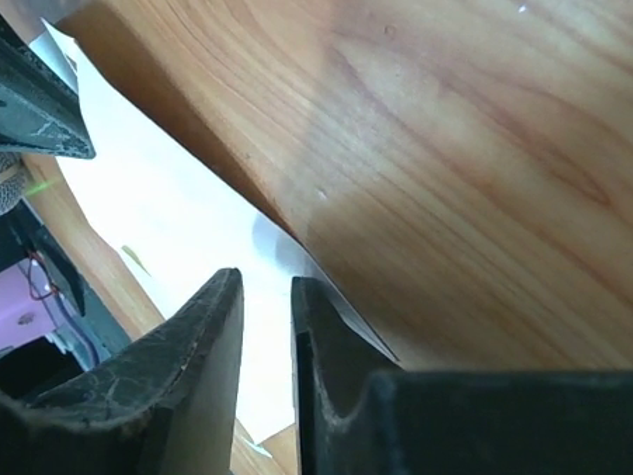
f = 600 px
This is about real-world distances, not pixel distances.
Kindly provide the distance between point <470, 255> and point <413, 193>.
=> 14 mm
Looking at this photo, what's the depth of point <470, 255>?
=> 99 mm
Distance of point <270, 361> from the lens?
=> 202 mm
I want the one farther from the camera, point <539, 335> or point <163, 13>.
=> point <163, 13>
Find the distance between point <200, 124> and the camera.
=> 150 mm
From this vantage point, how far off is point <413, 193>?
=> 101 mm
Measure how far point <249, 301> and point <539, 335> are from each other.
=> 105 mm
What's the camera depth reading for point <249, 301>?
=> 186 mm
